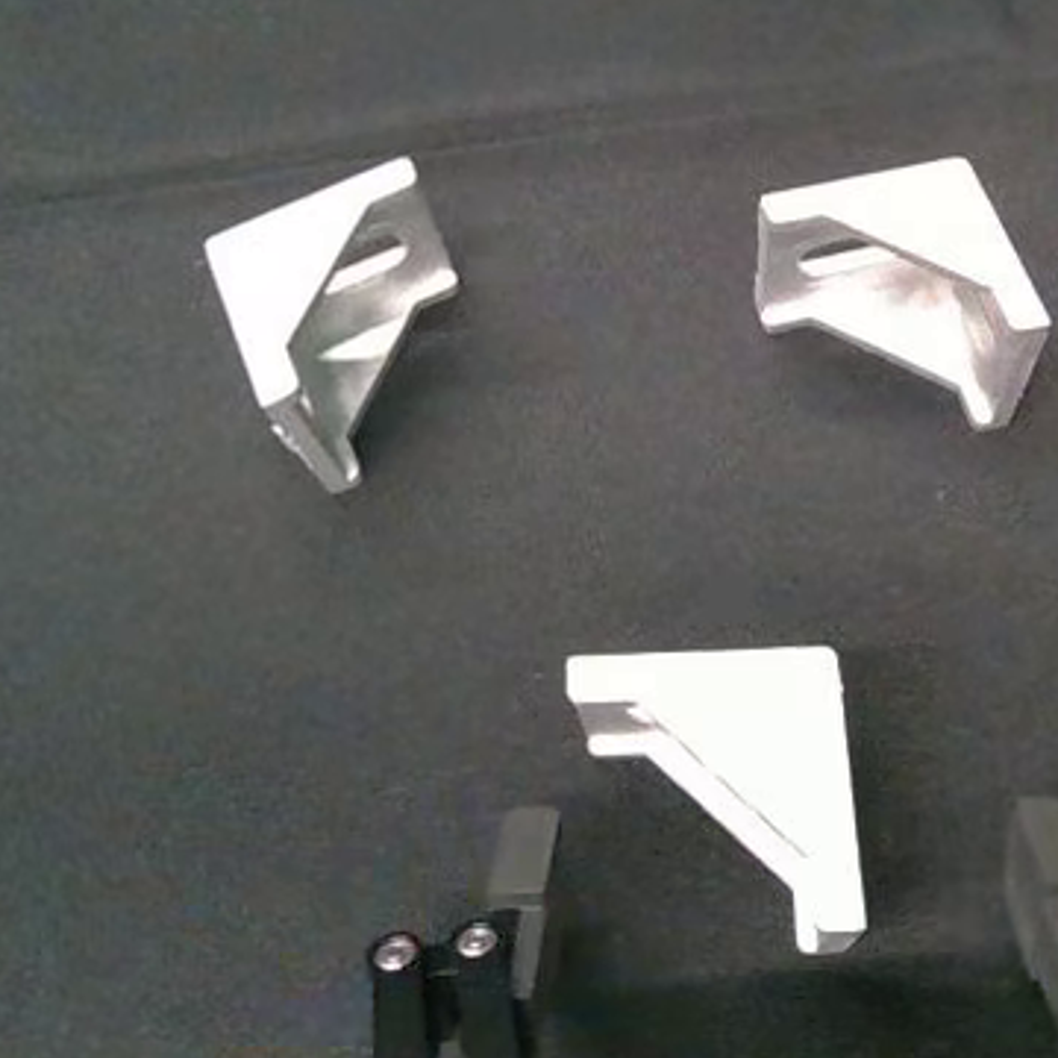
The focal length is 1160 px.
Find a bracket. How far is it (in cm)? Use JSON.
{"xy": [862, 274], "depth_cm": 22.6}
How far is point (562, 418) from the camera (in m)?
0.225
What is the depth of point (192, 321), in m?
0.237
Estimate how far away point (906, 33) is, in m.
0.270
